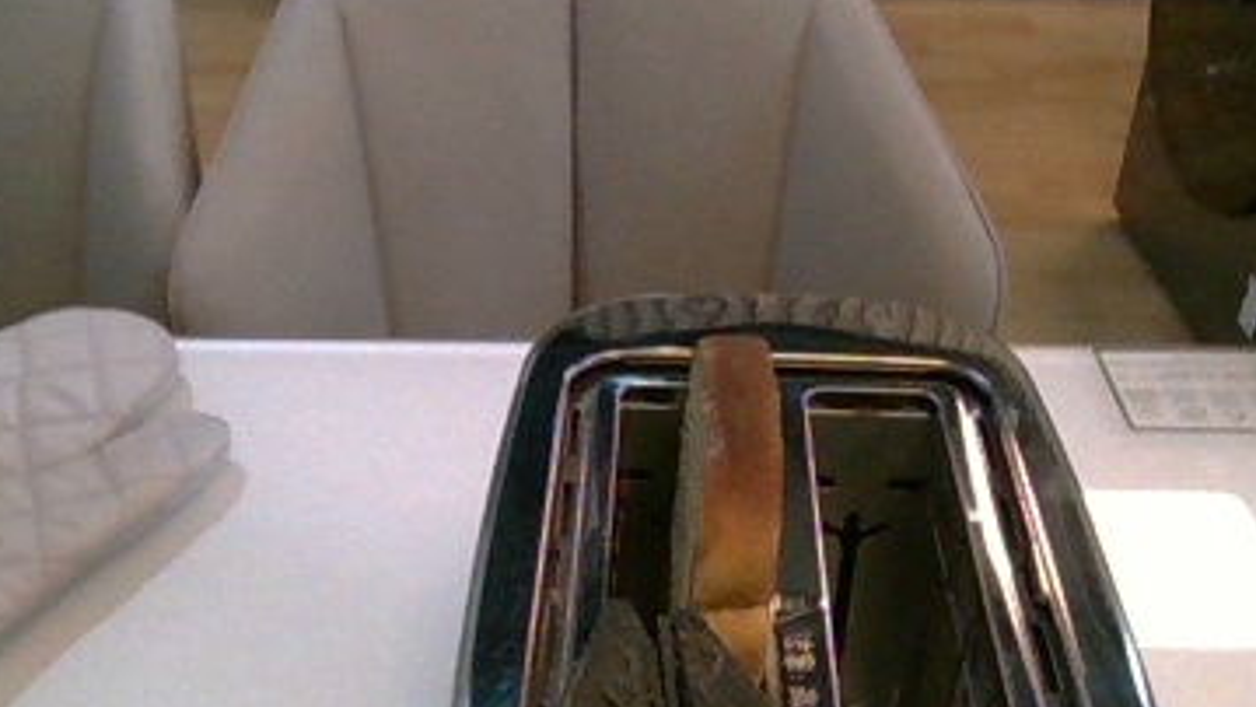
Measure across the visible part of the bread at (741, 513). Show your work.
Actual span ≈ 2.3 cm
Edges: (680, 510), (782, 515)
Span in pixels = sqrt((782 - 680)^2 + (515 - 510)^2) = 102 px
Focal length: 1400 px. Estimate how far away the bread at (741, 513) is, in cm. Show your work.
Depth = focal length * actual span / span in pixels = 1400 * 2.3 / 102 = 31.6 cm
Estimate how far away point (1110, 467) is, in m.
0.675
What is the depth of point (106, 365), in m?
0.706
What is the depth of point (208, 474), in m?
0.659
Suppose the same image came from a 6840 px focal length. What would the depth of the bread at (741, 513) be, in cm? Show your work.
Depth = focal length * actual span / span in pixels = 6840 * 2.3 / 102 = 154.2 cm
